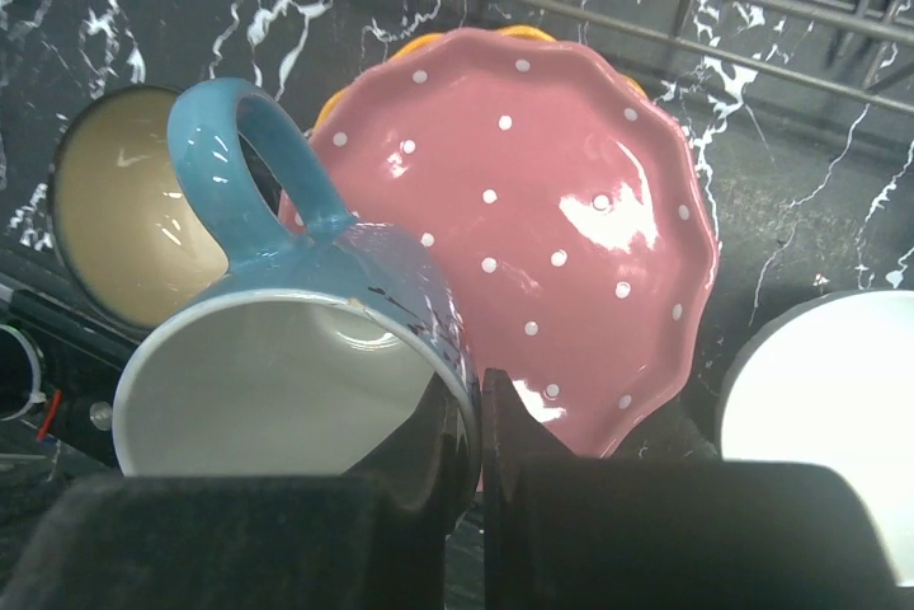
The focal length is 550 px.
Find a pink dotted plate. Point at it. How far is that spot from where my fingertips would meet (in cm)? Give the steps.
Where the fingertips would meet: pixel (473, 381), depth ≈ 14.9 cm
Pink dotted plate: pixel (493, 145), depth ≈ 24.7 cm
Ahead = object depth - fingertip depth = 24.7 - 14.9 = 9.8 cm
Right of the fingertips ≈ 0.7 cm
Down from the fingertips ≈ -9.3 cm
Straight-line distance = √(ahead² + right² + down²) = √(9.8² + 0.7² + (-9.3)²) = 13.5 cm
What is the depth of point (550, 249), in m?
0.24
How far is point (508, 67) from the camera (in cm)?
23.7
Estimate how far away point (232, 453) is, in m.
0.14
